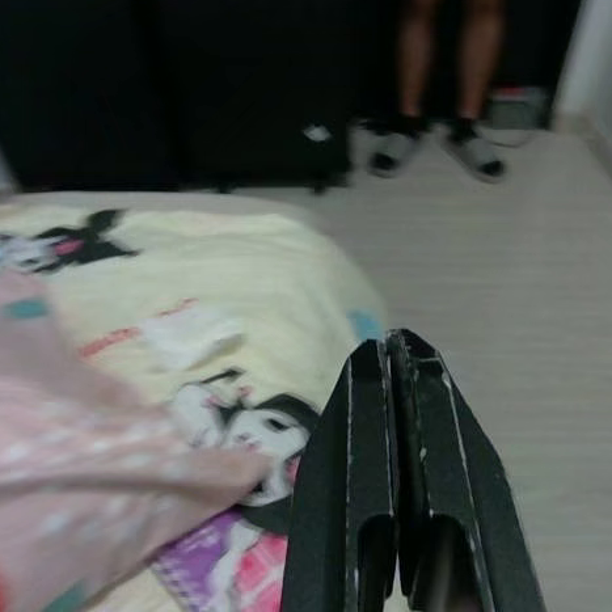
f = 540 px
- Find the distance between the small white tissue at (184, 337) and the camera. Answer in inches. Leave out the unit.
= 21.5
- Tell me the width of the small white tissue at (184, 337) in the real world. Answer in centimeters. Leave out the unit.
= 9.3
